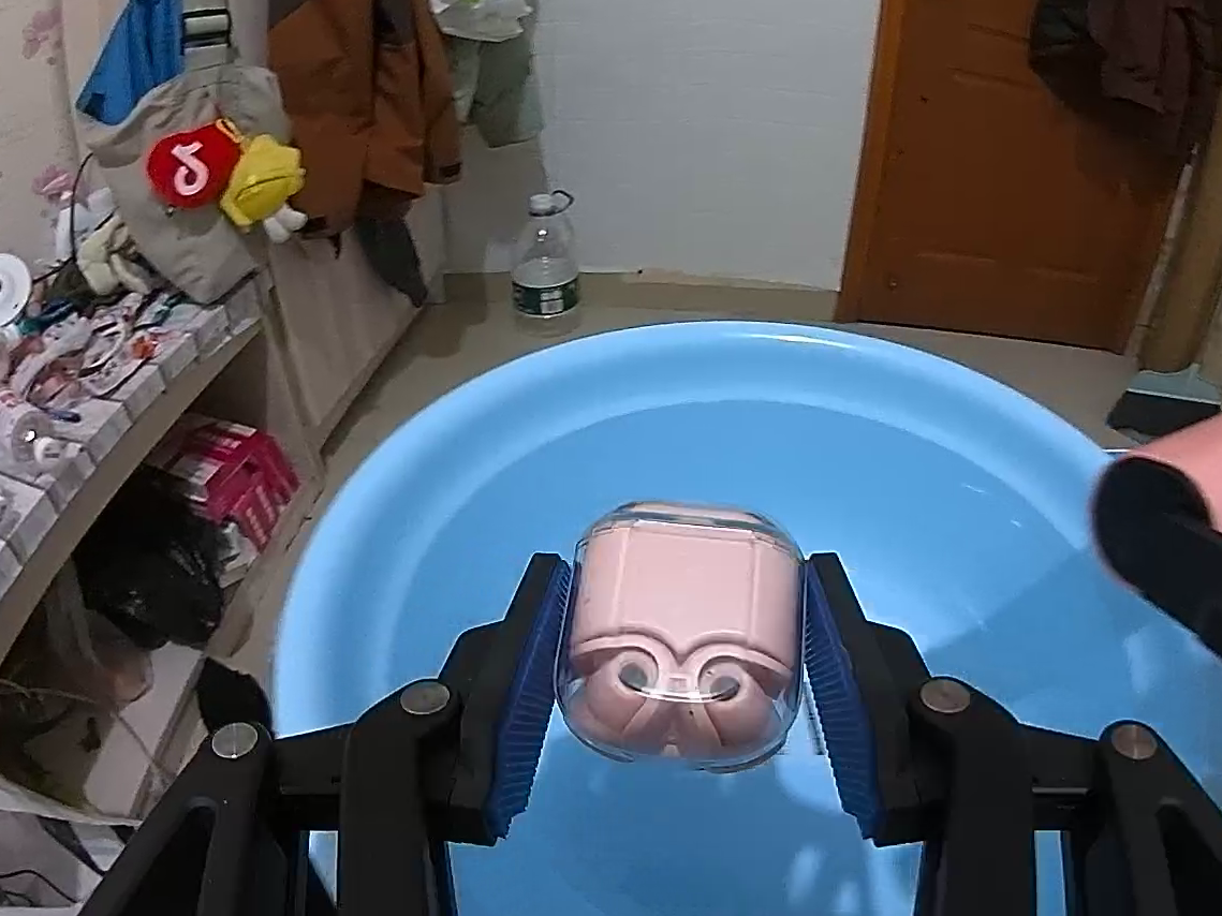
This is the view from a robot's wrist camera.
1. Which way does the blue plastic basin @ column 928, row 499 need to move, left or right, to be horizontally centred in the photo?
Left.
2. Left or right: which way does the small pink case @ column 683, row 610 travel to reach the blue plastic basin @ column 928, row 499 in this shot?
Right.
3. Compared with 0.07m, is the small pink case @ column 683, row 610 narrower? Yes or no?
Yes.
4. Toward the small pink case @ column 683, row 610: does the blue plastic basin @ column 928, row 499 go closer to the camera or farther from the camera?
Closer.
